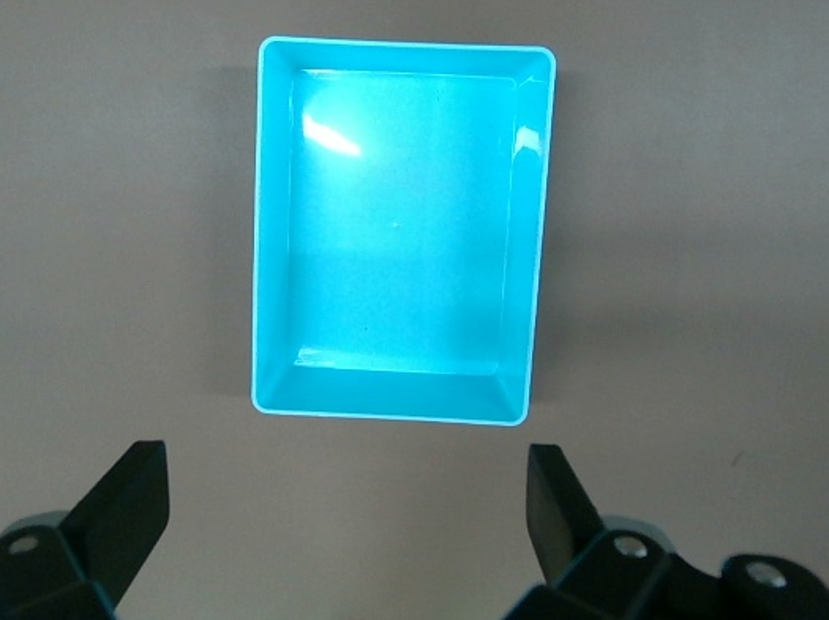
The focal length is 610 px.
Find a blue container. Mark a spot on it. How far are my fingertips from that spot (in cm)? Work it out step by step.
Where the fingertips would meet: at (347, 479), depth ≈ 16.4 cm
Blue container: at (403, 153), depth ≈ 60.5 cm
Forward = object depth - fingertip depth = 60.5 - 16.4 = 44.1 cm
Right of the fingertips ≈ 2.8 cm
Down from the fingertips ≈ -15.5 cm
Distance = sqrt(forward^2 + right^2 + down^2) = sqrt(44.1^2 + 2.8^2 + (-15.5)^2) = 46.8 cm
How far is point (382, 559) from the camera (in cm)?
66.2
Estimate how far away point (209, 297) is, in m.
0.627
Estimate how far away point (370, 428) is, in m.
0.643
